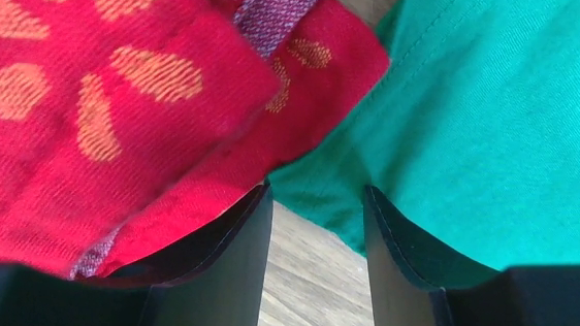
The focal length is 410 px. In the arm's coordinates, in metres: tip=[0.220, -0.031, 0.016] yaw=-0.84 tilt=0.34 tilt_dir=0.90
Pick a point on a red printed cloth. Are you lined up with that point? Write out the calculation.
Red printed cloth: pixel (125, 70)
Spot straight below the gripper: (316, 190)
Error right in the picture ≈ -0.026 m
Error up in the picture ≈ 0.069 m
Picture right, in the arm's axes = (cos(yaw), sin(yaw)) = (cos(-0.84), sin(-0.84)) = (0.667, -0.745)
Picture up, in the arm's axes = (-sin(yaw), cos(yaw)) = (0.745, 0.667)
Move = error right * picture right + error up * picture up = -0.026 * (0.667, -0.745) + 0.069 * (0.745, 0.667) = (0.034, 0.065) m
Target = tip + move = (0.220, -0.031) + (0.034, 0.065) = (0.254, 0.034) m
Distance to move = sqrt(0.034^2 + 0.065^2) = 0.073 m
Lined up (within 0.02 m)? 0.073 >= 0.02, so no
